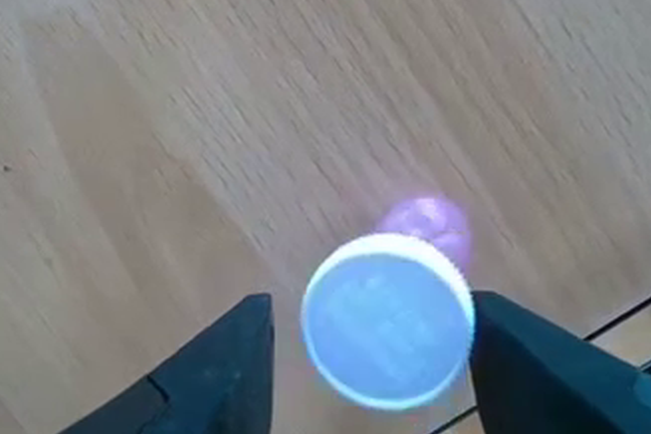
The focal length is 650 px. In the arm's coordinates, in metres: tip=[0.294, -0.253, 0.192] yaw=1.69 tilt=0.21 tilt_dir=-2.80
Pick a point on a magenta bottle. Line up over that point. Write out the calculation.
Magenta bottle: pixel (391, 321)
Where the gripper would land: (382, 317)
Gap right in the image ≈ 0.000 m
Gap up in the image ≈ 0.004 m
Image right, in the arm's axes = (cos(yaw), sin(yaw)) = (cos(1.69), sin(1.69)) = (-0.119, 0.993)
Image up, in the arm's axes = (-sin(yaw), cos(yaw)) = (-0.993, -0.119)
Move = gap right × image right + gap up × image up = 0.000 × (-0.119, 0.993) + 0.004 × (-0.993, -0.119) = (-0.004, 0.000) m
New position = tip + move = (0.294, -0.253) + (-0.004, 0.000) = (0.290, -0.253) m
Distance to move = √((-0.004)² + 0.000²) = 0.004 m
Lined up to begin with (within 0.02 m)? 0.004 < 0.02, so yes
